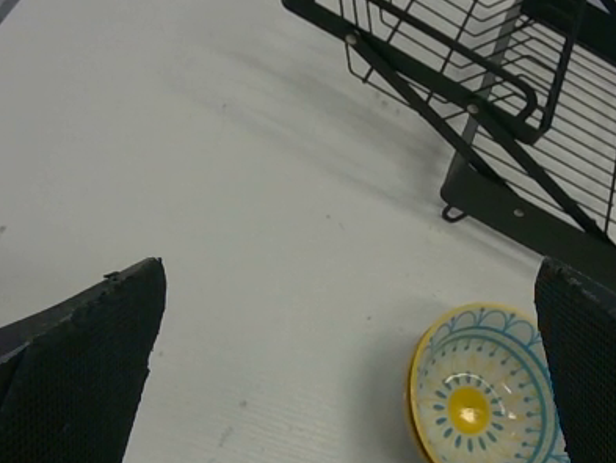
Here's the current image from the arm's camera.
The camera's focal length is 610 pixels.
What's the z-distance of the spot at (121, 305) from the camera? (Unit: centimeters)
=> 12.7 cm
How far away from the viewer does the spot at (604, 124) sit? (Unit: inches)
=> 23.0 in
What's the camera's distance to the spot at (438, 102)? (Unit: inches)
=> 19.8 in
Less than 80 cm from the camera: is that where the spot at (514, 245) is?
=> Yes
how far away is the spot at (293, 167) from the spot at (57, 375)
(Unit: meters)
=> 0.396 m
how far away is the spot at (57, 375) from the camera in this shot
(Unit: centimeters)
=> 10.3 cm
